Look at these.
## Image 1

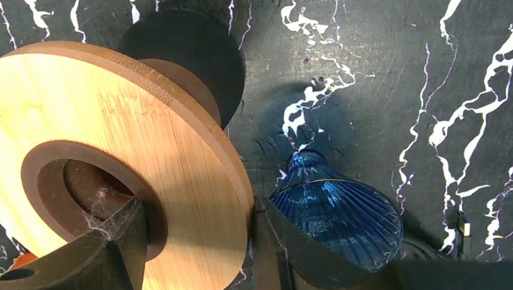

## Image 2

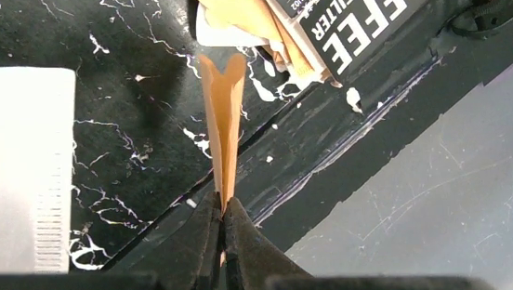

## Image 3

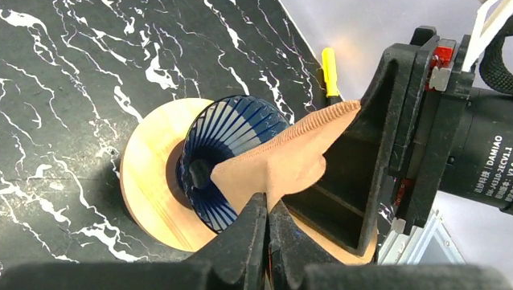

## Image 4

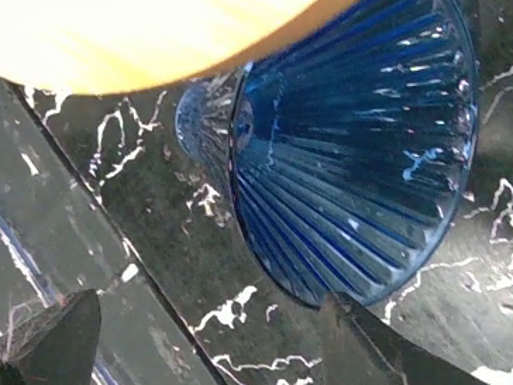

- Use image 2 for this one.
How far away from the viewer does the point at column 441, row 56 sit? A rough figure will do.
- 37 centimeters
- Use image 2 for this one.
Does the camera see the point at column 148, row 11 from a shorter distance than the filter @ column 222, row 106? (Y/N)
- N
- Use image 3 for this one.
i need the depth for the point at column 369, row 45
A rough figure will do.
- 52 centimeters
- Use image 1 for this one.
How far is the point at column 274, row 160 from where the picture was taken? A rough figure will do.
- 31 centimeters
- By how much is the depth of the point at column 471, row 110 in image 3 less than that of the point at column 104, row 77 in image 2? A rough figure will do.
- 12 centimeters
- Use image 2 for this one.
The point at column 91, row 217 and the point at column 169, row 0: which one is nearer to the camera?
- the point at column 169, row 0
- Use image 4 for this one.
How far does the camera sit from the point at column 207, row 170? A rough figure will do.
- 25 centimeters
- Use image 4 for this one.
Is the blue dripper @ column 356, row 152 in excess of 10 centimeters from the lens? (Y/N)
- Y
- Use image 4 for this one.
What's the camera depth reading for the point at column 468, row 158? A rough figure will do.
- 20 centimeters
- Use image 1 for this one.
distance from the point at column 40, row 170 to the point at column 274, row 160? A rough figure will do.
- 20 centimeters
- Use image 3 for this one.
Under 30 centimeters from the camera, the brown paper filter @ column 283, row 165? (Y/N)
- Y
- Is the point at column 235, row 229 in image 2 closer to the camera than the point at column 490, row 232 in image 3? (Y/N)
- Y
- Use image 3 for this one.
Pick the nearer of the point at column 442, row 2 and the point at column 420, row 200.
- the point at column 420, row 200
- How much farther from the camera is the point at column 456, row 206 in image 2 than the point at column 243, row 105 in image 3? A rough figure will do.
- 24 centimeters
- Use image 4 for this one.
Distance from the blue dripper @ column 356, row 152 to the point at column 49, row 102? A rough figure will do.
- 15 centimeters
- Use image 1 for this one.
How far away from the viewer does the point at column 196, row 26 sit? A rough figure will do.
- 24 centimeters
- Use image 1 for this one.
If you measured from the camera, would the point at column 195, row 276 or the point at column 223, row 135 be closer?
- the point at column 223, row 135
